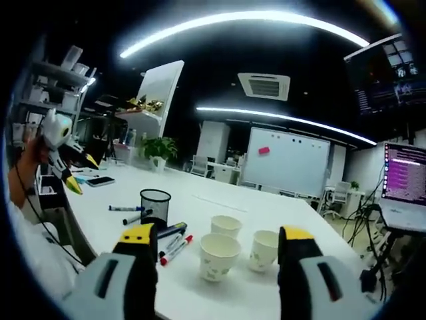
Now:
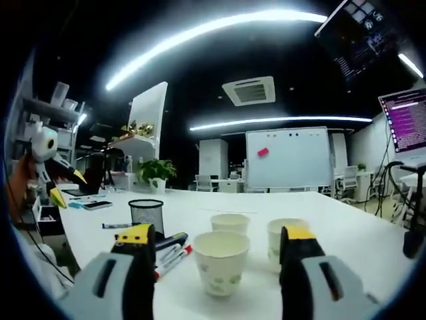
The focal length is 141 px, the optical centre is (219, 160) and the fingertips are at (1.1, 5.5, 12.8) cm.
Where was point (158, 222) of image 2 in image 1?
[162, 214]
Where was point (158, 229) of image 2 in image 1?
[163, 219]
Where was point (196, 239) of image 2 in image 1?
[202, 238]
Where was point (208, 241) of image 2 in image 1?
[211, 242]
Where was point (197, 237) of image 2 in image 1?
[203, 237]
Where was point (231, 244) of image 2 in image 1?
[226, 245]
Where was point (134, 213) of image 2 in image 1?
[145, 204]
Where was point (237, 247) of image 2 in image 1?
[232, 249]
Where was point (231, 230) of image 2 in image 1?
[228, 234]
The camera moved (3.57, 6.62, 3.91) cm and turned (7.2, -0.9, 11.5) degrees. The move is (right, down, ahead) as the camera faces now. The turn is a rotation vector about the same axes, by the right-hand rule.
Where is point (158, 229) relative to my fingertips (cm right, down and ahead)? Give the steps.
Match in image 1: (163, 219)
Lens distortion: large, but it has little effect on this depth
With the camera's turn undone = (163, 219) rotated by (-7.2, 0.9, -11.5) degrees = (177, 251)
Disparity in y = 251 - 229 = 22 px
Pixels from centre = 251 - 160 = 91 px
Depth = (focal length * move down - pixels from centre * move ahead) / disparity = (141 * 6.62 - 91 * 3.91) / 22 = (933.42 - 355.81) / 22 = 577.61 / 22 = 26.3 cm
Right of the camera ≈ -13.6 cm
Down from the camera ≈ 15.4 cm
Offset = (right, down, depth) - fingertips = (-13.6, 15.4, 26.3) - (1.1, 5.5, 12.8) = (-14.7, 9.9, 13.5) cm
If I closed now, would that point be between the fingertips? no
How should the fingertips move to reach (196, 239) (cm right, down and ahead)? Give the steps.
Match in image 1: (202, 238)
Lens distortion: too large to triangulate
Estimated depth ≈ 16.2 cm
Right of the camera ≈ -3.0 cm
Down from the camera ≈ 10.3 cm
Offset = (right, down, depth) - fingertips = (-3.0, 10.3, 16.2) - (1.1, 5.5, 12.8) = (-4.1, 4.8, 3.4) cm
If I closed now, would that point be between the fingertips? no
